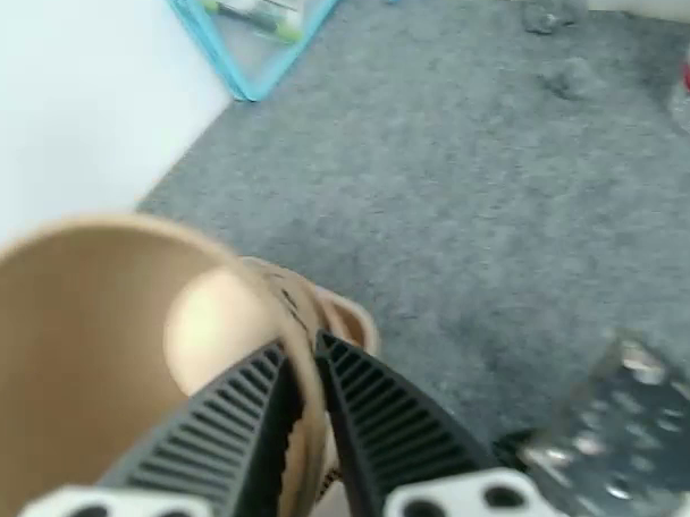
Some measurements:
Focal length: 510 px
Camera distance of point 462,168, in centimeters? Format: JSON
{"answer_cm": 31.4}
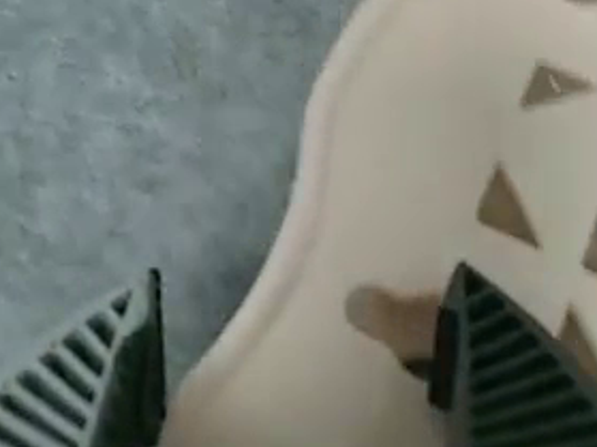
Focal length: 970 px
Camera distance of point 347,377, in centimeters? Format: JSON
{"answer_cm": 14.4}
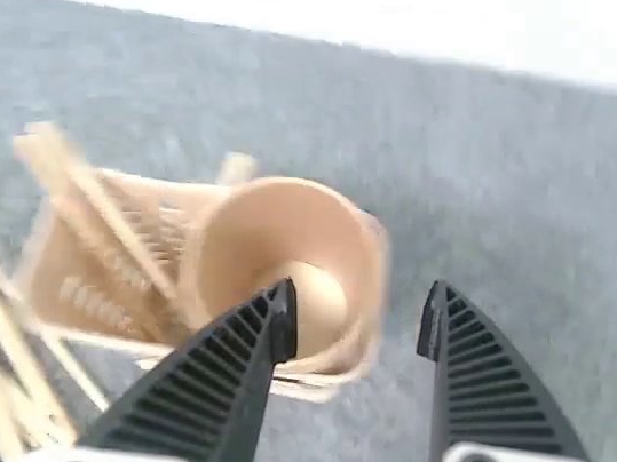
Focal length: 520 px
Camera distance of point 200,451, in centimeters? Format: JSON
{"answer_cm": 8.3}
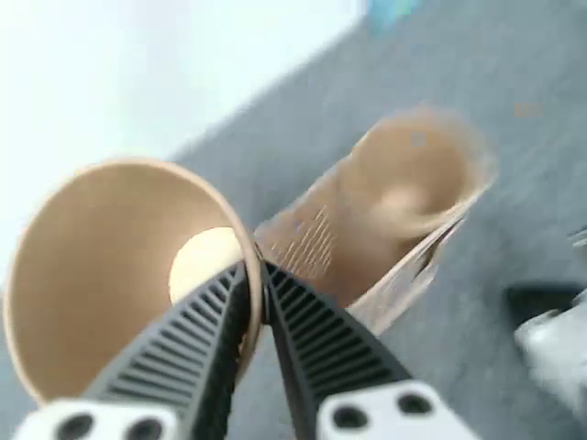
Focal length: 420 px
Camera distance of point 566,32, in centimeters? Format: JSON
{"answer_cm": 47.9}
